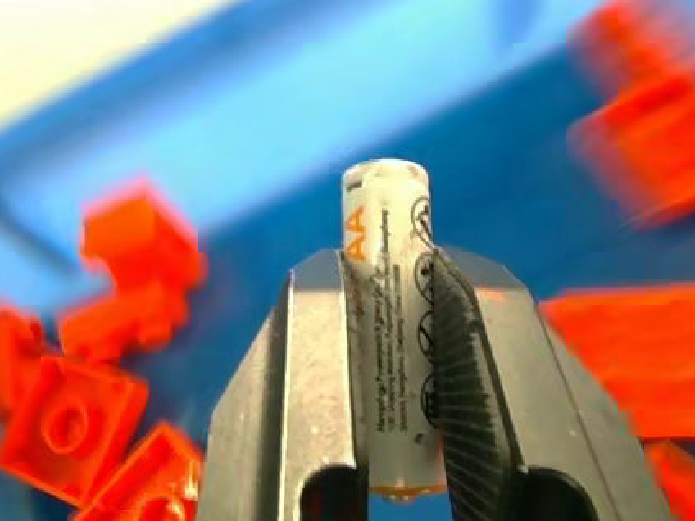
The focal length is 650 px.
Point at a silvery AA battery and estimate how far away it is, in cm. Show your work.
Location: (389, 243)
Opposite edges: (384, 159), (399, 498)
Apparent size = sqrt((399 - 384)**2 + (498 - 159)**2) = 339 px
Actual size ~ 4.9 cm
Depth = focal length * actual size / apparent size = 650 * 4.9 / 339 = 9.4 cm
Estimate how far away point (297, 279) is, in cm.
8.5
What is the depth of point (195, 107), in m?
0.15
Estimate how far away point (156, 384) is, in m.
0.17
